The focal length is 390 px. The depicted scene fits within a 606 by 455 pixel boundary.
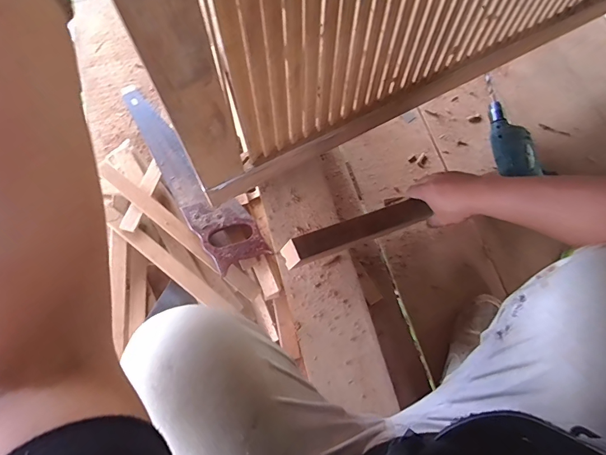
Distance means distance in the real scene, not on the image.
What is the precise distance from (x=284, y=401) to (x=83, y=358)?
0.652 ft

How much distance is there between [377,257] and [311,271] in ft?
0.589

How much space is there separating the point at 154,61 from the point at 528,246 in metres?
0.705

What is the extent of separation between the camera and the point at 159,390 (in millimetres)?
300

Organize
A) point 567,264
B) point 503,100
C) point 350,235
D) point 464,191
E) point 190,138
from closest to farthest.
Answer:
point 567,264
point 190,138
point 464,191
point 350,235
point 503,100

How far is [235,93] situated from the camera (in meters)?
0.495

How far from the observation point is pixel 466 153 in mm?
842

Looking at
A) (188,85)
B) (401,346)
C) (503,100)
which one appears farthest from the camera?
(503,100)

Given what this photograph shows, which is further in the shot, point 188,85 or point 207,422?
point 188,85

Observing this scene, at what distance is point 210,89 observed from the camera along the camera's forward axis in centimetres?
45.2

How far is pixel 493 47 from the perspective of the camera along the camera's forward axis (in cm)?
74.9

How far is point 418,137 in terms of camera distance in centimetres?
85.0

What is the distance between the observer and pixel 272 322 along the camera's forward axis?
714mm

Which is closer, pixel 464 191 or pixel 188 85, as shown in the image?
pixel 188 85

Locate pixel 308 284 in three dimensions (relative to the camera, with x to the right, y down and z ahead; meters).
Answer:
(0.009, 0.097, 0.656)

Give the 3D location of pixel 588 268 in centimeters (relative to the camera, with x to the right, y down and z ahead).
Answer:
(25.2, 3.6, 34.4)

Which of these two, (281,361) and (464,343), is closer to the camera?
(281,361)

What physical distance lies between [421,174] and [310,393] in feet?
1.857

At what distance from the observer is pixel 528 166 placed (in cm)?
77.3

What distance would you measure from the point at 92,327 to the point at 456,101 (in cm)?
88.2

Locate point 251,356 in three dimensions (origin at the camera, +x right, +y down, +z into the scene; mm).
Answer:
(-45, 113, 342)

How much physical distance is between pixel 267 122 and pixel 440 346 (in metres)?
0.504

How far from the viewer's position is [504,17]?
0.710 meters
